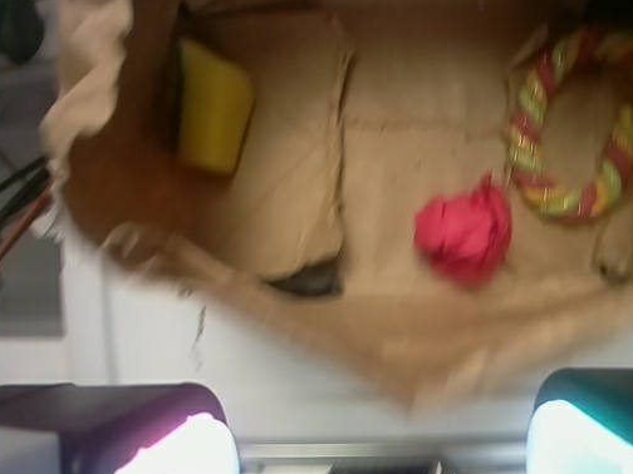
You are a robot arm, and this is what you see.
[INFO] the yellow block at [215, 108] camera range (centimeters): 22.2
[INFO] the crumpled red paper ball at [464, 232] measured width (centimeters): 4.9
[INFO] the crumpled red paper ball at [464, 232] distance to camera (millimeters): 214
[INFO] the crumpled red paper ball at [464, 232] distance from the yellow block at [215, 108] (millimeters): 150
